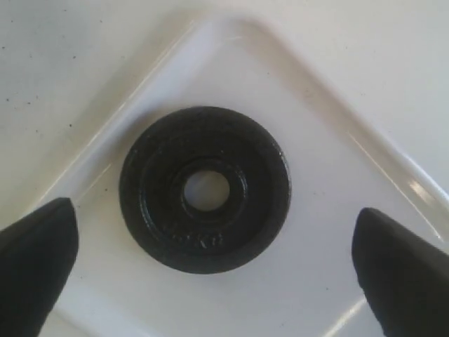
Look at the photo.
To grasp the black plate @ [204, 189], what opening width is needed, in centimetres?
Something like 8.4 cm.
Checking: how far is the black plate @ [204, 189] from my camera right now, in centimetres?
Maybe 17.9 cm.
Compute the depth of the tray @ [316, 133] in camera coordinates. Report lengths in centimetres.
18.6 cm.
